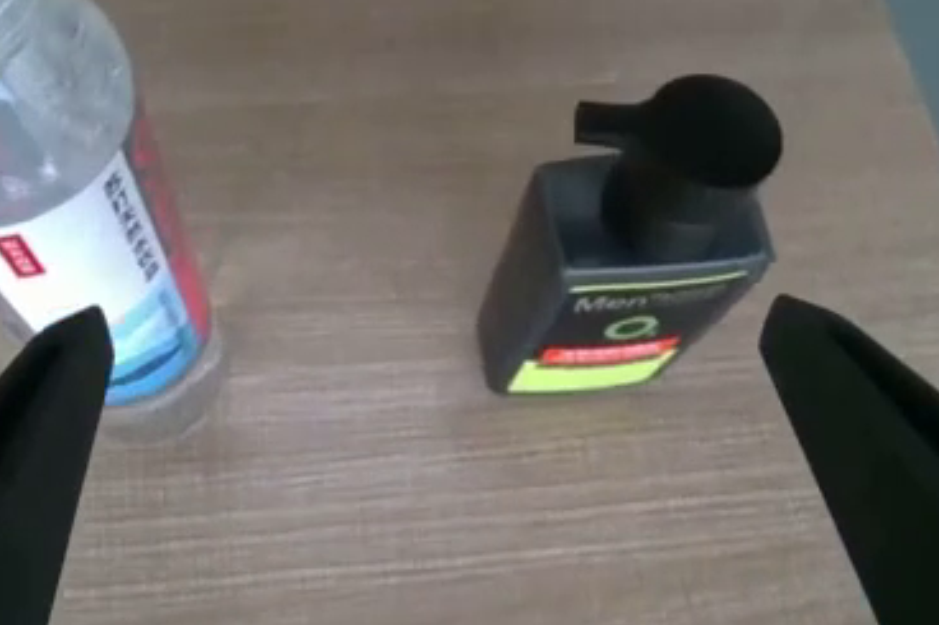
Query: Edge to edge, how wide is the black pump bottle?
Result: 72 mm
